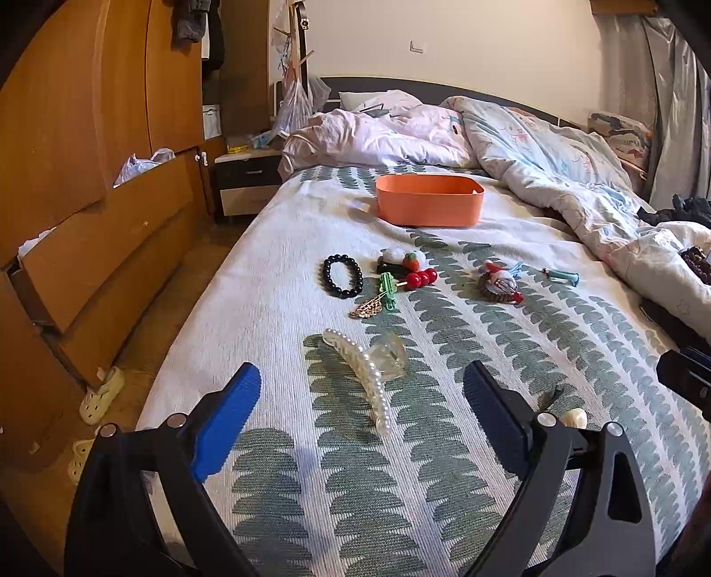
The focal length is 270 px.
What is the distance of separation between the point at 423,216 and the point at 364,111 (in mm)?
886

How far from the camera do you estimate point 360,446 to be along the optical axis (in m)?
0.17

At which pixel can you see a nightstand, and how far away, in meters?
[247,187], 1.398 meters

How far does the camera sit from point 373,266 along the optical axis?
36.4cm

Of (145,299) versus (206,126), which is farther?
(206,126)

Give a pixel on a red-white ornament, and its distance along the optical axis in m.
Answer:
(502, 284), 0.297 m

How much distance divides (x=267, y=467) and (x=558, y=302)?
353mm

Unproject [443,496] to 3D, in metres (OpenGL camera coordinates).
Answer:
(0.058, -0.138, -0.138)

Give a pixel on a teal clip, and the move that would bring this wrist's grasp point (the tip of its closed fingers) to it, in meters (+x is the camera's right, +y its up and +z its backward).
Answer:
[562, 276], offset (0.291, 0.052, -0.178)

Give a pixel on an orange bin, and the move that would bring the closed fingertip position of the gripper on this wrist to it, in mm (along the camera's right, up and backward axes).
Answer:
(429, 200), offset (123, 184, -304)

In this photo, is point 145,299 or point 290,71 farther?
point 290,71

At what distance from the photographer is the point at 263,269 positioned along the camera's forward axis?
355 millimetres

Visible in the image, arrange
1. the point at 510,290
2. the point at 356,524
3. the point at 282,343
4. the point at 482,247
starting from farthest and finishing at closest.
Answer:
the point at 482,247 > the point at 510,290 > the point at 282,343 > the point at 356,524

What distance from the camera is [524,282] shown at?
324mm

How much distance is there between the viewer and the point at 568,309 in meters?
0.26

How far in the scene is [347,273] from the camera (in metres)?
0.35

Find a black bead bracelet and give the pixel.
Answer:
[342,276]

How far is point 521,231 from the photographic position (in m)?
0.47

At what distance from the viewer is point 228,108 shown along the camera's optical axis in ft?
4.46

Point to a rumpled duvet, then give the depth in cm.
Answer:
[556,164], 94.9 cm

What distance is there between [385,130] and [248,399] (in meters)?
0.98

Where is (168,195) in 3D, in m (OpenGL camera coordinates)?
(-0.699, 0.346, -0.801)
